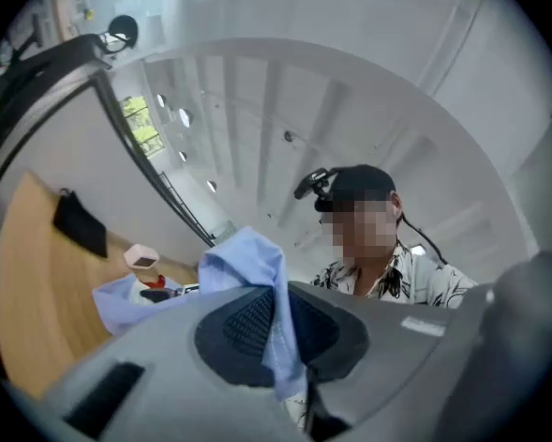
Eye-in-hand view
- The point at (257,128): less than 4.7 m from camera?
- Yep
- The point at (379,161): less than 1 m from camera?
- Nope
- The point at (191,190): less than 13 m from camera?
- Yep
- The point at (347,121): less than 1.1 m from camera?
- Nope
